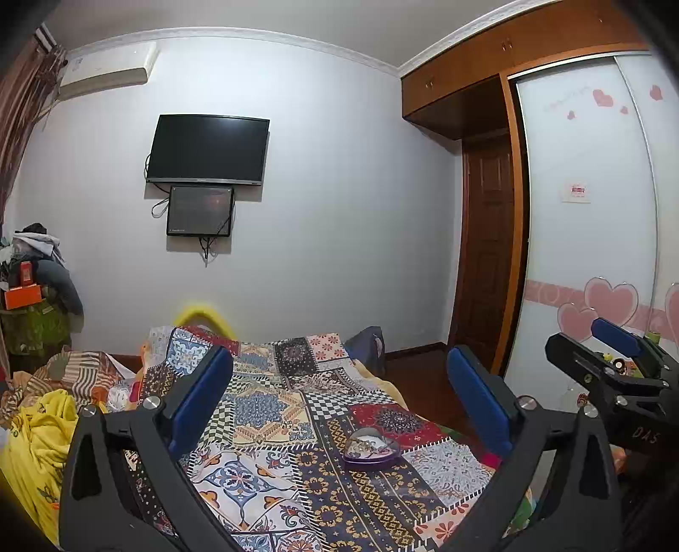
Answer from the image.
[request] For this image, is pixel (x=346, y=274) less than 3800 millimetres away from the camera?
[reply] Yes.
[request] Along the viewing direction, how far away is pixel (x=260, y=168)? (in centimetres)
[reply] About 140.5 centimetres.
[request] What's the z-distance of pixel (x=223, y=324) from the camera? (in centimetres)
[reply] About 147.7 centimetres.
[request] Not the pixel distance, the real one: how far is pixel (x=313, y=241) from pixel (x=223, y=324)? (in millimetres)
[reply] About 781 millimetres.
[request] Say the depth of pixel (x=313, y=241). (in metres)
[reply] About 1.677 metres.
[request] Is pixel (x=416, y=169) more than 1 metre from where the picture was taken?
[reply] Yes.
